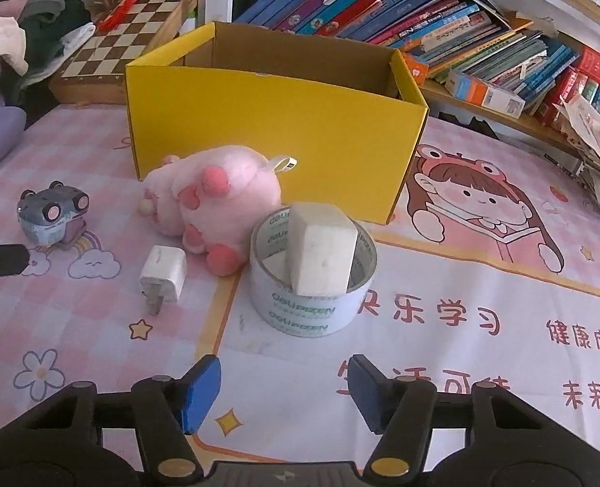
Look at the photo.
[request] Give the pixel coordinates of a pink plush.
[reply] (212, 196)
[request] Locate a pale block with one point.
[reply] (319, 254)
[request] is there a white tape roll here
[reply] Yes
